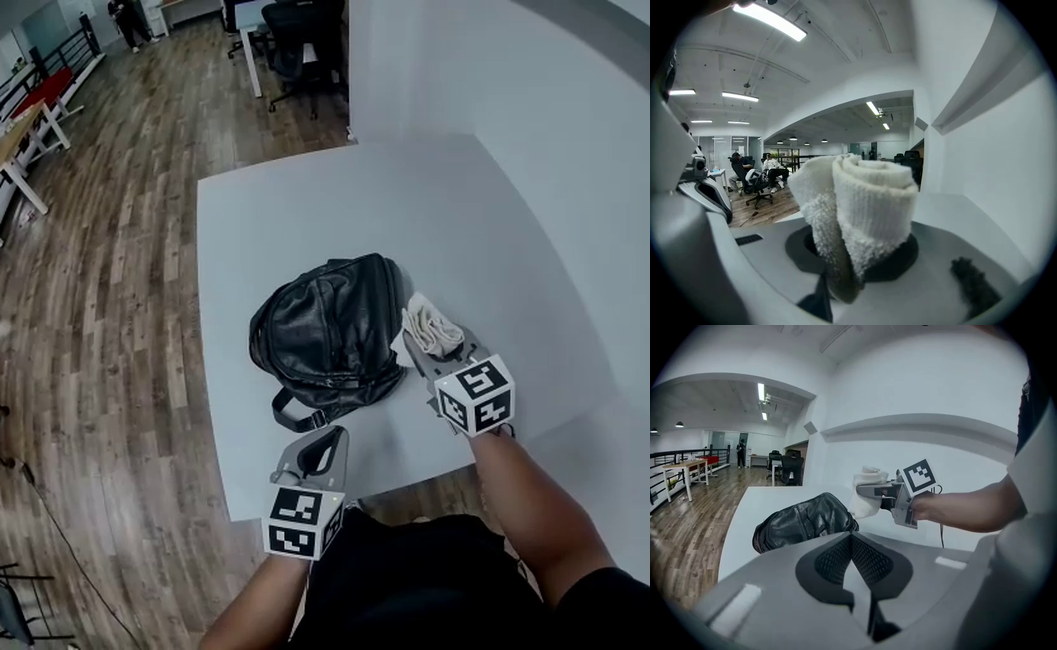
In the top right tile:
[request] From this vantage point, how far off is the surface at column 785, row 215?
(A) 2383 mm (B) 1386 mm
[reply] B
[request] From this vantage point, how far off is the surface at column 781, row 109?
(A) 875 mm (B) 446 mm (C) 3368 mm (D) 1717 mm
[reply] C
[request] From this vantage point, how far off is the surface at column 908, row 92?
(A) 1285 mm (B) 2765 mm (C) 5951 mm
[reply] A
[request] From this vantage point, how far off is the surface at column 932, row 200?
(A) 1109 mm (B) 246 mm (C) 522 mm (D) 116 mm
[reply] C
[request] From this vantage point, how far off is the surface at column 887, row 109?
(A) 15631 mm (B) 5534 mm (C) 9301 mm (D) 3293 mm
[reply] D
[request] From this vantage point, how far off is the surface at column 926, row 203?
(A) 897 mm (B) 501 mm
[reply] B
